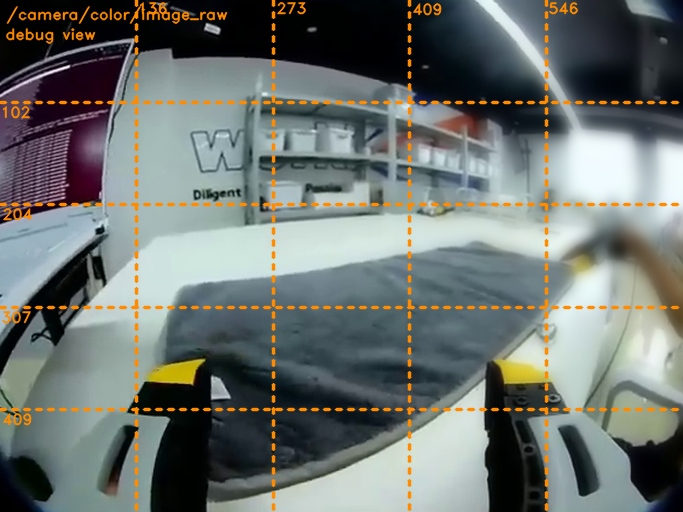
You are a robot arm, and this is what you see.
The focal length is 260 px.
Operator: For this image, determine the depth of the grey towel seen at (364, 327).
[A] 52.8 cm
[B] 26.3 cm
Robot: [B]
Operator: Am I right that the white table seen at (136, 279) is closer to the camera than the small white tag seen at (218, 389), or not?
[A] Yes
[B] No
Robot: [B]
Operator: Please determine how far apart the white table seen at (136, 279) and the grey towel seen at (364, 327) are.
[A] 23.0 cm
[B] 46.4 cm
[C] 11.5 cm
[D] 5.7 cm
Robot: [B]
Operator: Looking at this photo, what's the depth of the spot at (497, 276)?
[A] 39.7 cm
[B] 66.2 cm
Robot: [A]
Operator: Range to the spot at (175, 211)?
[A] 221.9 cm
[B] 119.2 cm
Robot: [A]
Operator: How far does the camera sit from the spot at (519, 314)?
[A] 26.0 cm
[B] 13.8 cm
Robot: [A]
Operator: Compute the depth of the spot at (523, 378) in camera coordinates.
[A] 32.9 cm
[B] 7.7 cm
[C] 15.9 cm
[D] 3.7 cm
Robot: [B]
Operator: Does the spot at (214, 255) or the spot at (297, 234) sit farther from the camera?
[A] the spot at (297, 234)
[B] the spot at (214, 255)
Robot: [A]
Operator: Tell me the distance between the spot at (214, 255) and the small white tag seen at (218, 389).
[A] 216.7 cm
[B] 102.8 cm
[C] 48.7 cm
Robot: [C]
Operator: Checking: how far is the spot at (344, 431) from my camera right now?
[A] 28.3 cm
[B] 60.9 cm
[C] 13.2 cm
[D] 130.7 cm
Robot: [C]
